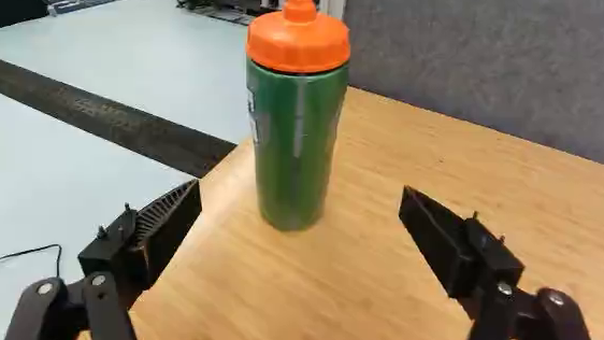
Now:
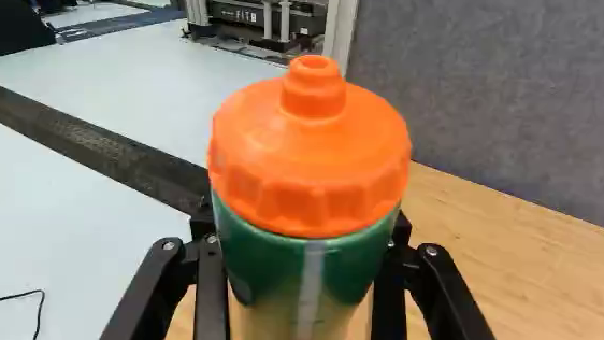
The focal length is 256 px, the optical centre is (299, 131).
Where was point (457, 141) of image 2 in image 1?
[447, 81]
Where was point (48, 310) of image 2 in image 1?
[66, 261]
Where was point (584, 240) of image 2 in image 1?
[559, 165]
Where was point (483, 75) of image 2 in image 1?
[472, 13]
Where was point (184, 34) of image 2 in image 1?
[179, 4]
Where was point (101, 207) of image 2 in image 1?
[109, 170]
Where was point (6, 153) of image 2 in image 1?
[11, 122]
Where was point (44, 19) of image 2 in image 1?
out of view
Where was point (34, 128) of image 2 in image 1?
[36, 98]
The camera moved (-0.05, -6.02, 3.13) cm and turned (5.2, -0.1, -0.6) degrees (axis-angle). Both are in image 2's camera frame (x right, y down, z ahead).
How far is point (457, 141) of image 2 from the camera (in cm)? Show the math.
Match in image 1: (447, 81)
Lens distortion: small
With the camera's turn undone = (447, 81) rotated by (-5.2, 0.1, 0.6) degrees = (446, 106)
Disparity in y = 106 - 141 = -35 px
Pixels from centre = 106 - 131 = -25 px
Depth = (focal length * move down - pixels from centre * move ahead) / disparity = (256 * (-6.02) - (-25) * 3.13) / (-35) = (-1541.12 - (-78.25)) / (-35) = -1462.87 / (-35) = 41.8 cm
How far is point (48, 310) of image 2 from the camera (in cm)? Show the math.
Match in image 1: (66, 261)
Lens distortion: too large to triangulate
Estimated depth: about 82.6 cm
